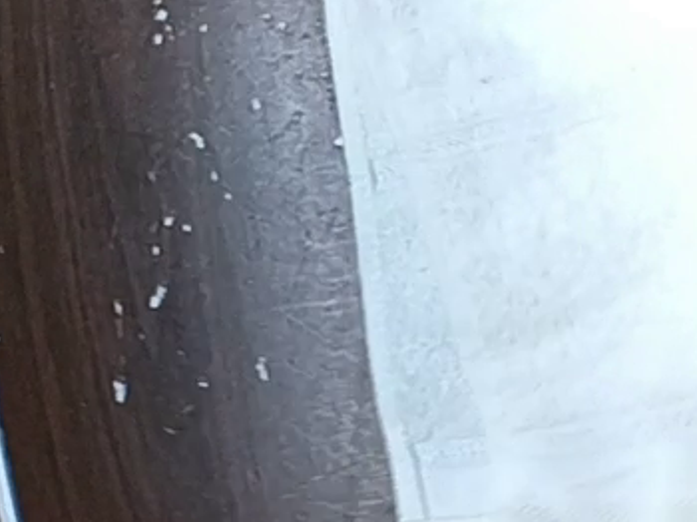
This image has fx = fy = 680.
Work out how far the point at (x=365, y=377) is from the camera's viewpoint.
A: 28 inches
B: 14 inches
C: 7 inches
Answer: C
Using depth, how far is the point at (x=86, y=190) from the point at (x=482, y=357)?
A: 3 inches
B: 5 inches
C: 10 inches
D: 17 inches
Answer: B
The point at (x=572, y=174) is how far from the camera?
A: 3 inches
B: 2 inches
C: 6 inches
Answer: C
